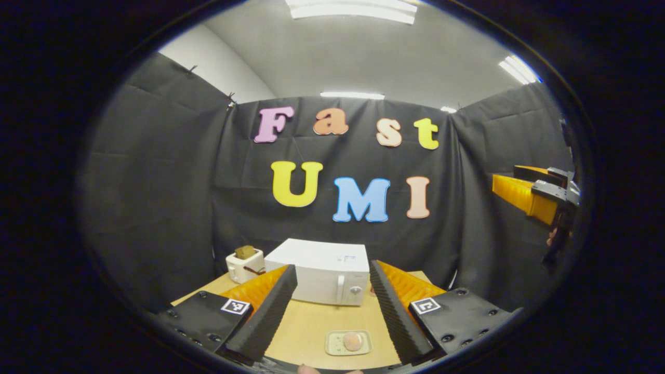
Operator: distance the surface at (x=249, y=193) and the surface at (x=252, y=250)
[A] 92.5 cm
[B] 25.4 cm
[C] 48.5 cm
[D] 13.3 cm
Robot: [C] 48.5 cm
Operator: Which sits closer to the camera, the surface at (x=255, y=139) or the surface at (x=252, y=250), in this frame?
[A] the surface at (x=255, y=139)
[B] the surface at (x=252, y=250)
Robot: [B] the surface at (x=252, y=250)
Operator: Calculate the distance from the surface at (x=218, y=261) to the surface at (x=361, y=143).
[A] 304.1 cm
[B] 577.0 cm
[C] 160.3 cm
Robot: [C] 160.3 cm
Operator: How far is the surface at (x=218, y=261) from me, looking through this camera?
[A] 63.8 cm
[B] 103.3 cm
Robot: [B] 103.3 cm
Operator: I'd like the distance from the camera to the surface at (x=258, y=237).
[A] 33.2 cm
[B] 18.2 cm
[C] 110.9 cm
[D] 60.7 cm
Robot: [C] 110.9 cm
